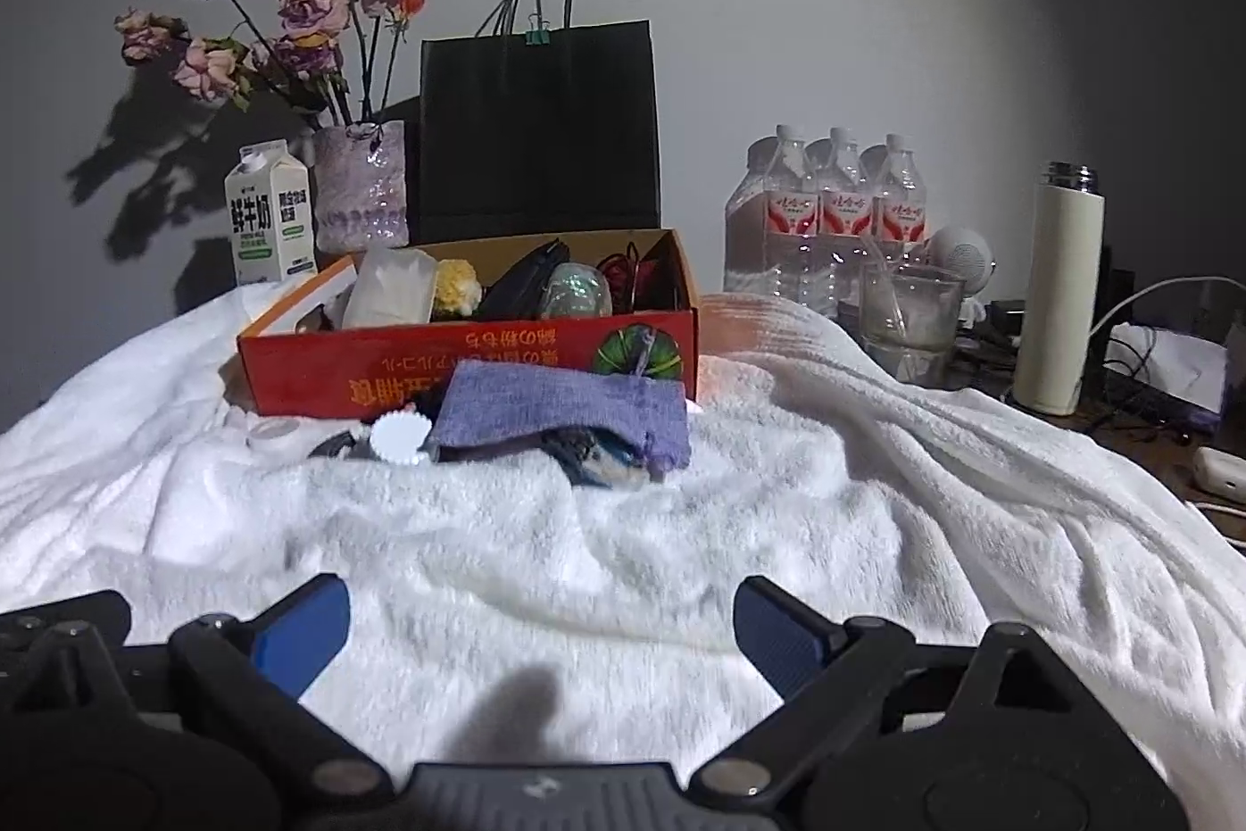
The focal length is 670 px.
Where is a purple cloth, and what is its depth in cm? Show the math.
Location: (494, 400)
Endpoints: (444, 401), (687, 427)
Size in pixels = √((687 − 444)² + (427 − 401)²) = 244 px
Real size ≈ 13.8 cm
Depth = focal length × real size ÷ size in pixels = 670 × 13.8 ÷ 244 = 37.9 cm
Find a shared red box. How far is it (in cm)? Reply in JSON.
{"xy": [311, 372], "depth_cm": 45.8}
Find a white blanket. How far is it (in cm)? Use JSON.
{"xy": [529, 618], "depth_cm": 24.1}
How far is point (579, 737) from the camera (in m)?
0.194
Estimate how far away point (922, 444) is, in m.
0.313
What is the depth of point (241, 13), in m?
0.726
